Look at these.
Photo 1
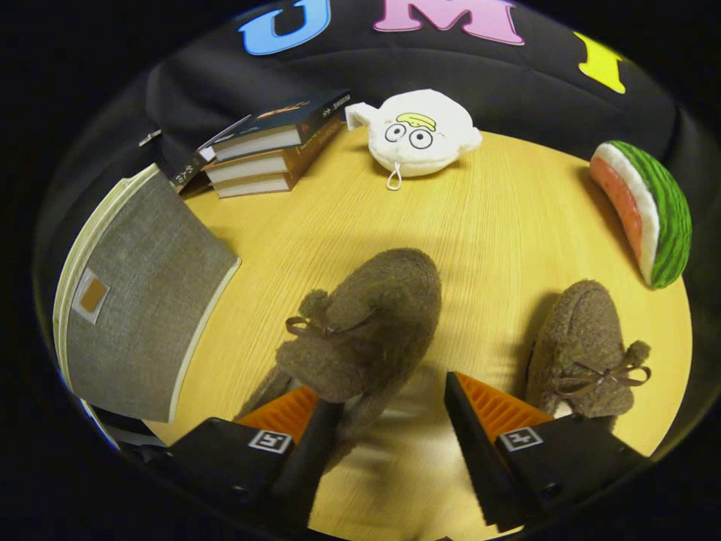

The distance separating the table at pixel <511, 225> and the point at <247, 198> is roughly 0.41 m.
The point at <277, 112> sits 0.33 m from the camera.
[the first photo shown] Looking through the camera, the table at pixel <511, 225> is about 0.26 m away.
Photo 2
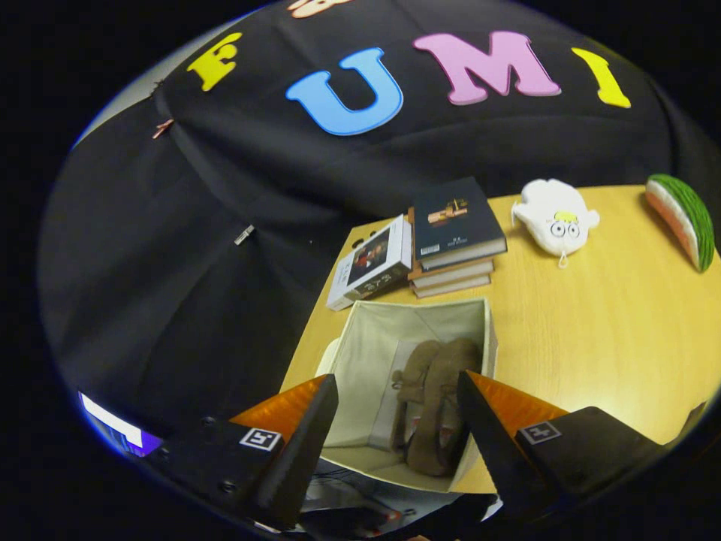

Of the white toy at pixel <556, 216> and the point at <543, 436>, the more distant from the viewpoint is the white toy at pixel <556, 216>.
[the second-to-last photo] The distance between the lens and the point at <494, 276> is 0.22 m.
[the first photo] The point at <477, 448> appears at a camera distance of 0.06 m.
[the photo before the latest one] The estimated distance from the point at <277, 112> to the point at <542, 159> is 0.53 m.
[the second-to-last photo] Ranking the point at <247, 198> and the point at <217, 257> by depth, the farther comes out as the point at <247, 198>.
